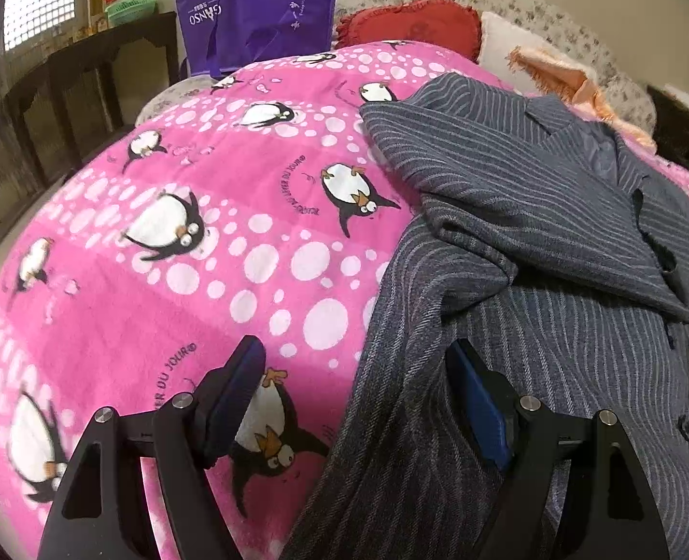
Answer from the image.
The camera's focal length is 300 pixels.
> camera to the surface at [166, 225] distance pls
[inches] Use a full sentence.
From the viewpoint of this photo, the surface at [166, 225] is 5.6 inches away.
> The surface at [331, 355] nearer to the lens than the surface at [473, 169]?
Yep.
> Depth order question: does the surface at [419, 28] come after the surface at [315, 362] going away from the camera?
Yep.
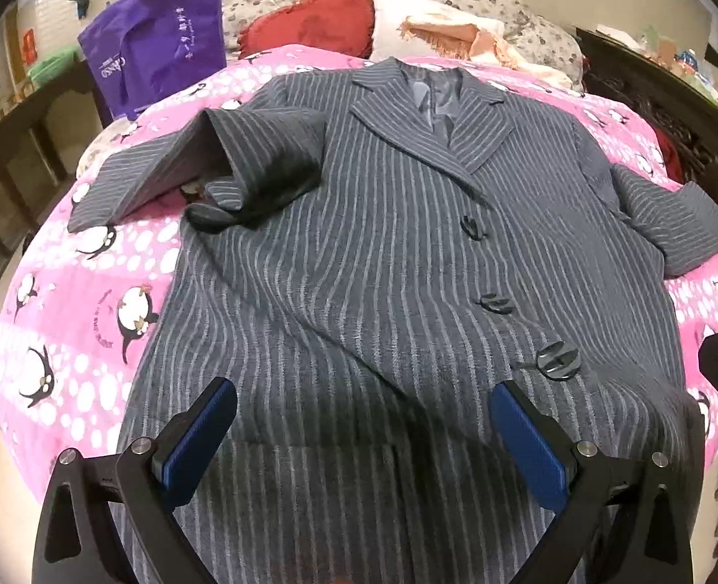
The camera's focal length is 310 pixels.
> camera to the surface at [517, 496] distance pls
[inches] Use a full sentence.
From the viewpoint of this photo, the surface at [517, 496] is 4.0 inches away.
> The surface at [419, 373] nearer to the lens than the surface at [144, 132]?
Yep.
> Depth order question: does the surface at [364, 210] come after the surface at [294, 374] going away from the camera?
Yep.
